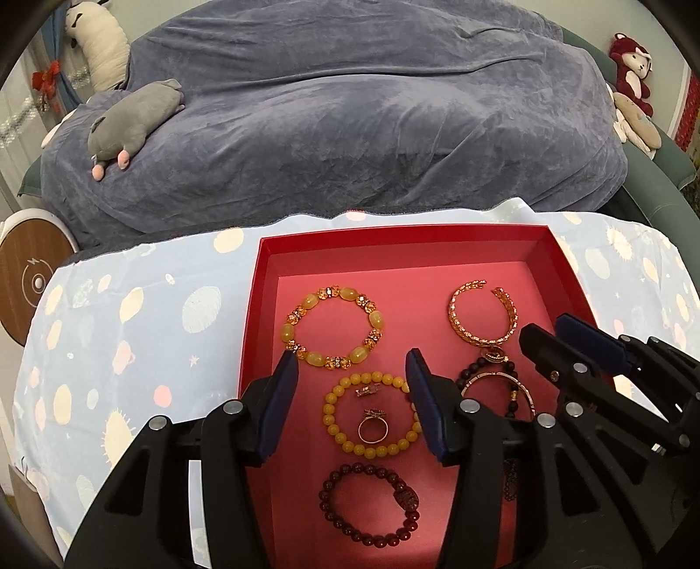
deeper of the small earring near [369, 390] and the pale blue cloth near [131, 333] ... The pale blue cloth
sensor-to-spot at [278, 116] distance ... 552mm
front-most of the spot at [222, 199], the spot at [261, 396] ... The spot at [261, 396]
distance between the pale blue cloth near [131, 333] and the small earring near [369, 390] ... 229mm
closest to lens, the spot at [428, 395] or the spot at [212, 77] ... The spot at [428, 395]
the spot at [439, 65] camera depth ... 686mm
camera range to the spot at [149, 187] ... 569mm
